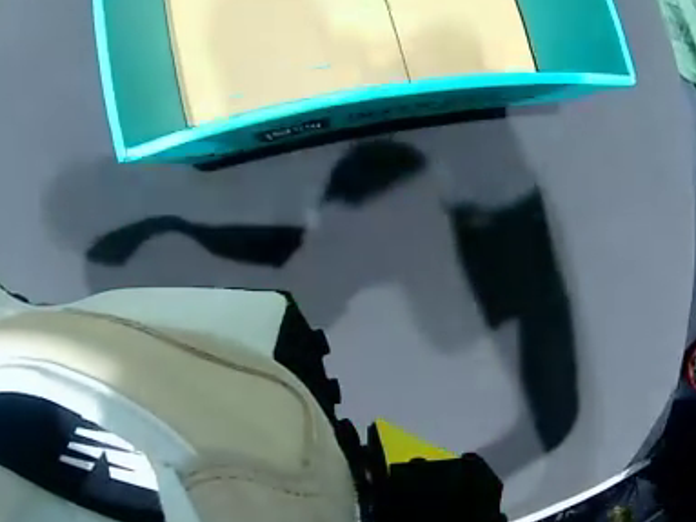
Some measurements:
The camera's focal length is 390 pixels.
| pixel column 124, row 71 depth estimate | 20.8 cm |
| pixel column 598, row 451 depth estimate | 45.9 cm |
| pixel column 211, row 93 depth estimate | 31.8 cm |
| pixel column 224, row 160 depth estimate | 34.1 cm |
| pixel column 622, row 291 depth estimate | 39.7 cm |
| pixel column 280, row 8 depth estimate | 30.4 cm |
